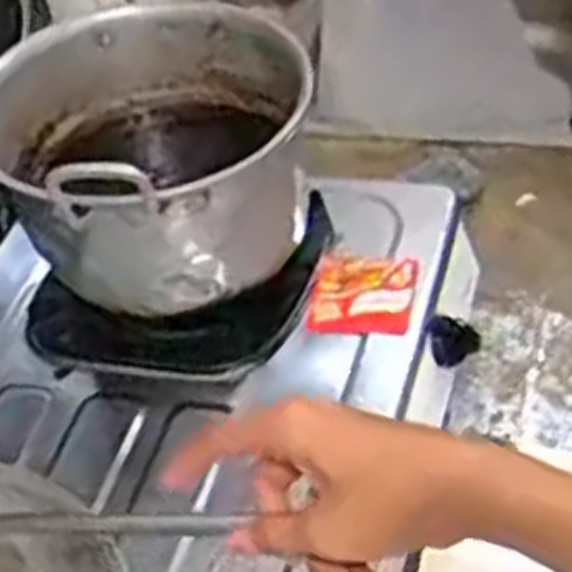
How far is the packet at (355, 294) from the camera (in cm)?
86.0
